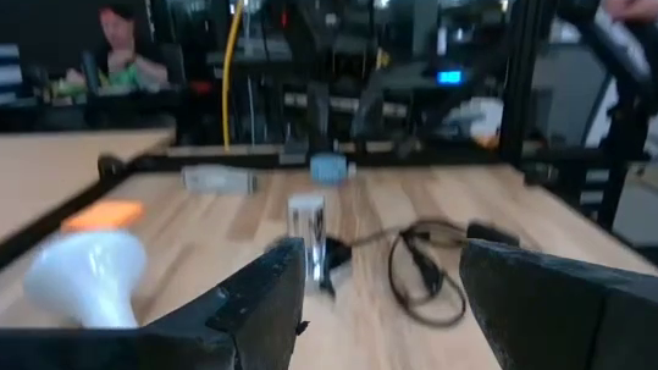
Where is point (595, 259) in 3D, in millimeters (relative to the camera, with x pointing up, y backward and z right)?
(-82, -425, 292)

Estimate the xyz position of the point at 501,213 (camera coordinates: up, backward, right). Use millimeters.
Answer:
(-39, -544, 240)

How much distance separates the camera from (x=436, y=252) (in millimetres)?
450

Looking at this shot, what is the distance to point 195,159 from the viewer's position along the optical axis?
0.782m

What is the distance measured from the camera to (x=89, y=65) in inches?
89.89

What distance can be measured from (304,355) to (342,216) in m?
0.260

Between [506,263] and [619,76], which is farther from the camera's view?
[619,76]

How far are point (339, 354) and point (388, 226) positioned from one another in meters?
0.237

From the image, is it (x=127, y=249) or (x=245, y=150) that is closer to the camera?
(x=127, y=249)

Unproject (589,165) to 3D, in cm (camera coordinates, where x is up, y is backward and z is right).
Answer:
(3.7, -72.7, 48.7)

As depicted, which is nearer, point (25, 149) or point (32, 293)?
point (32, 293)

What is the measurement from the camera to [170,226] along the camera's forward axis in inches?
21.16

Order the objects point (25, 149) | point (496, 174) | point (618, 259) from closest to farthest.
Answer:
point (618, 259)
point (496, 174)
point (25, 149)

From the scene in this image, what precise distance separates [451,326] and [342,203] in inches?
11.42

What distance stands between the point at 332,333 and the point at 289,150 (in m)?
0.517

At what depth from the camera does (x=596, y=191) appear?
0.742 metres

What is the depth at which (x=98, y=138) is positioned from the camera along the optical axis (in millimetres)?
1085

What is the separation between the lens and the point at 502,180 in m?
0.664

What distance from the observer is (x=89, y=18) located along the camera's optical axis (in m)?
2.453

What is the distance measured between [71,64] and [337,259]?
9.007 feet

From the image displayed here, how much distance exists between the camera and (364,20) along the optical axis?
0.572 metres

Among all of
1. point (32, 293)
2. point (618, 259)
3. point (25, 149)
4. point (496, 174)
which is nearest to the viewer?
point (32, 293)

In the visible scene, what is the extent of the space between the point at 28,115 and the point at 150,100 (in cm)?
64.8
